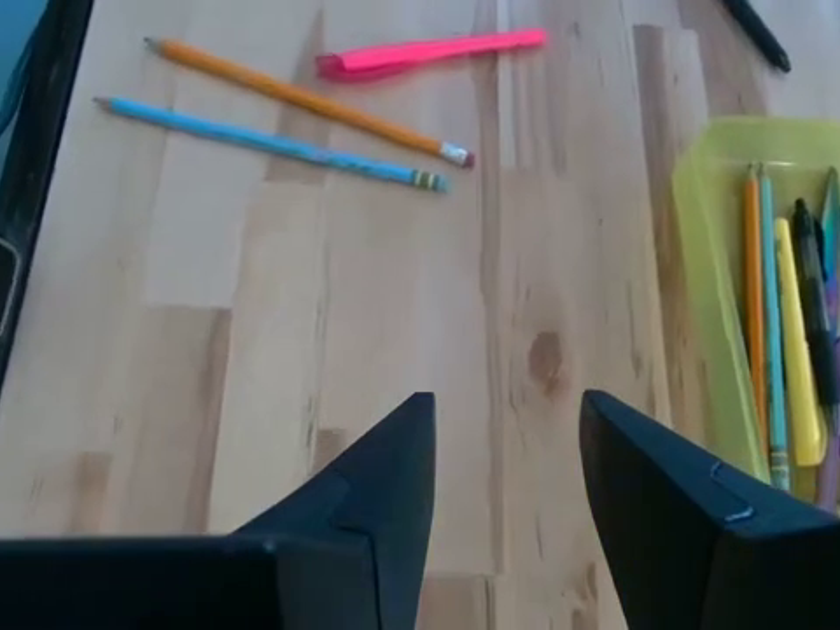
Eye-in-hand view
**Question:** If a robot sorting these two by position mixed up its rule and ordered them left-to-right instead of right-to-left, which comes first, the light blue pencil located at (x=287, y=147) or the yellow marker located at (x=807, y=436)?
[A] the light blue pencil [B] the yellow marker
**Answer:** [A]

**Question:** To have a horizontal scan of the image reach the light blue pencil located at (x=287, y=147) before the yellow marker located at (x=807, y=436), should it begin at the right or left edge?
[A] left [B] right
**Answer:** [A]

